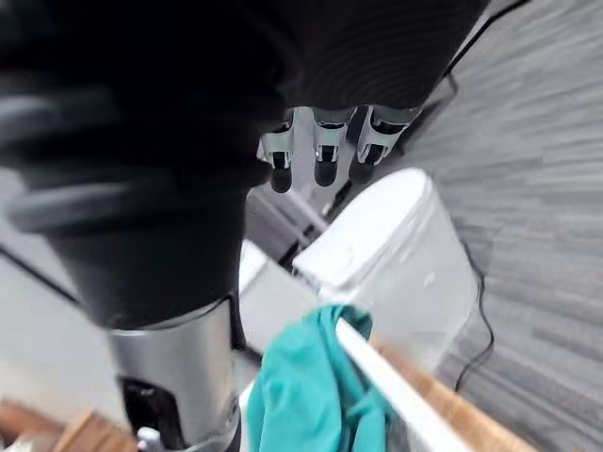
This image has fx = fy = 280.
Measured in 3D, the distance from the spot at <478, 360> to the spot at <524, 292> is 25 cm.
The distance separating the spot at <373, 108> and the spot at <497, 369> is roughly 92 cm.
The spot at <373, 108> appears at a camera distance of 11 cm.
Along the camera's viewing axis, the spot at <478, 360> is 81 cm out.
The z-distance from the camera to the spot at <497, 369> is 76 cm.
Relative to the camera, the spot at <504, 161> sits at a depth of 139 cm.
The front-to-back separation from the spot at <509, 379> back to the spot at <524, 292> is 13 cm.
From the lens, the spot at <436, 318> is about 78 cm away.
